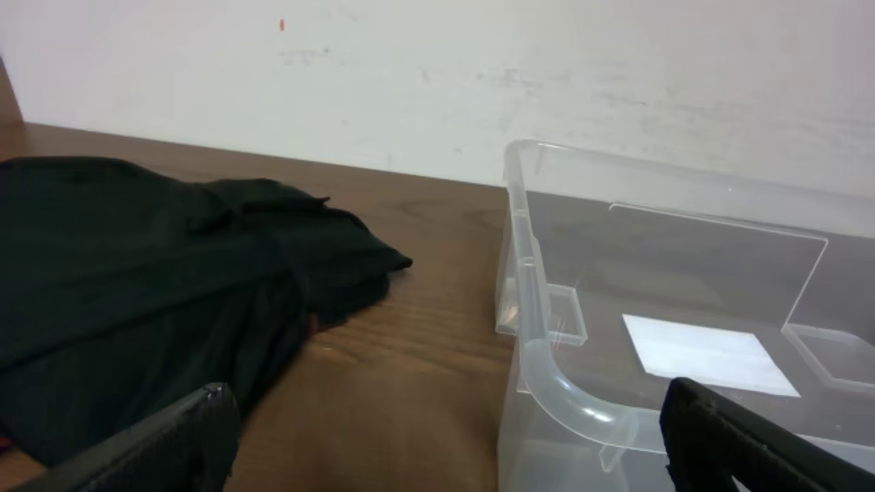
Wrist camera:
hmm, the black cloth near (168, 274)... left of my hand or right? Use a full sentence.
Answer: Horizontally, the black cloth near (168, 274) is offset from the gripper to the left.
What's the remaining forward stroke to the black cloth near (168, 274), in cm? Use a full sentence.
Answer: The black cloth near (168, 274) lies ahead of the gripper tips, along the gripper axis, by 15.9cm.
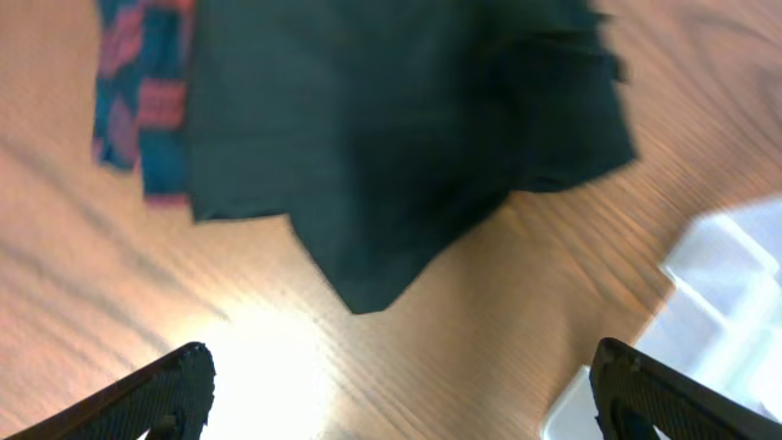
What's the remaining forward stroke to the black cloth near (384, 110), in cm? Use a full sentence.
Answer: The black cloth lies ahead of the gripper tips, along the gripper axis, by 18.1cm.
